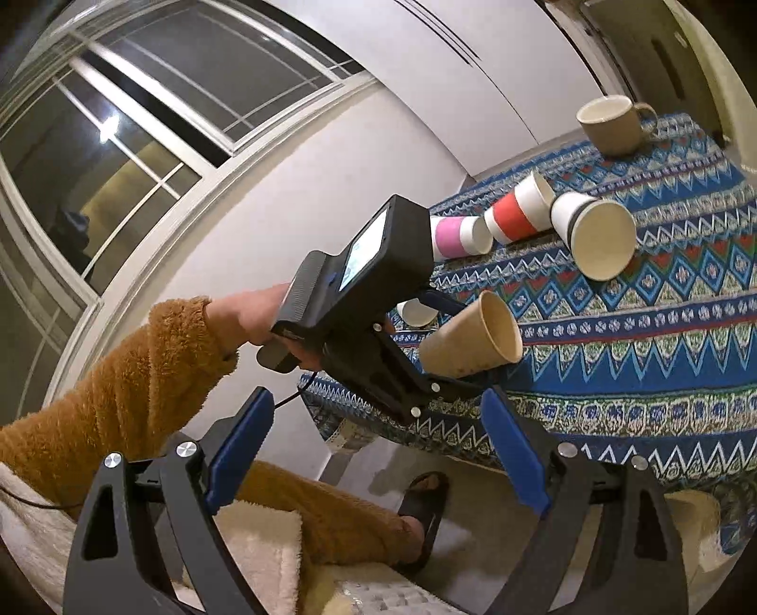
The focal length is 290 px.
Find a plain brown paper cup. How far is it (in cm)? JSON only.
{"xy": [482, 338], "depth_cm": 22.4}
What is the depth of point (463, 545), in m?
0.48
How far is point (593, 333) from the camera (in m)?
0.20
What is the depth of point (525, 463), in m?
0.07
